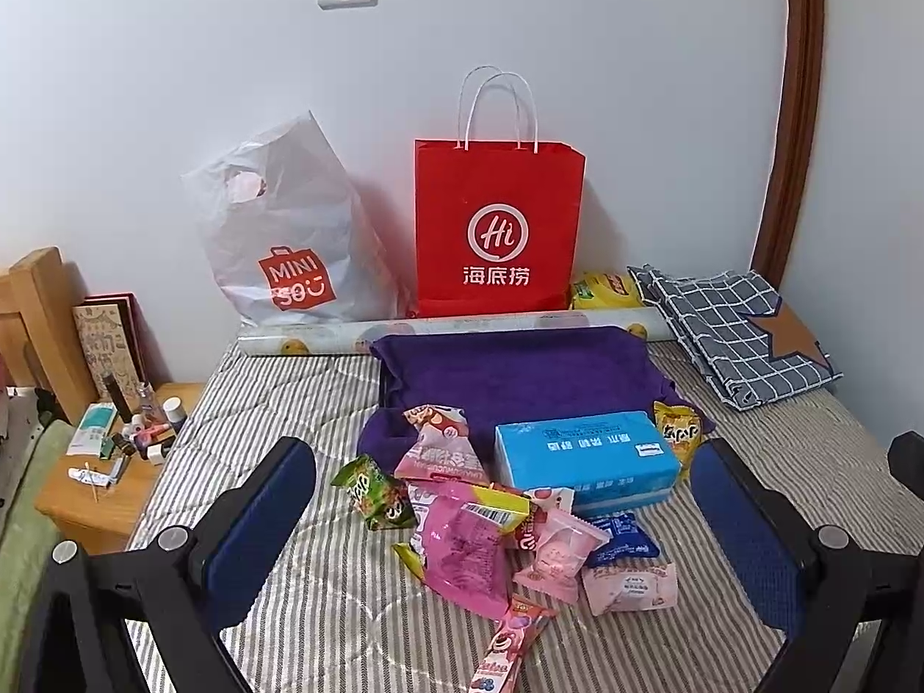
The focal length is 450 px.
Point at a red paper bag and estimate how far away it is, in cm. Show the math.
Position in the image: (499, 225)
Opposite edges: (415, 195), (581, 193)
Size in pixels = sqrt((581 - 415)**2 + (195 - 193)**2) = 166 px
Real size ~ 22.7 cm
Distance from the camera = focal length * real size / size in pixels = 450 * 22.7 / 166 = 61.5 cm
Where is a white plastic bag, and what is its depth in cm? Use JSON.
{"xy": [285, 236], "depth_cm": 51.8}
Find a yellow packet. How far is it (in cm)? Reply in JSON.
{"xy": [679, 434], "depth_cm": 40.8}
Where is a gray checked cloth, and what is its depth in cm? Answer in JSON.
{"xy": [732, 331], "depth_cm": 65.3}
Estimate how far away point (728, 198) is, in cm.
77.4
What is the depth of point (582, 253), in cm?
78.1
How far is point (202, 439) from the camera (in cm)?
41.4
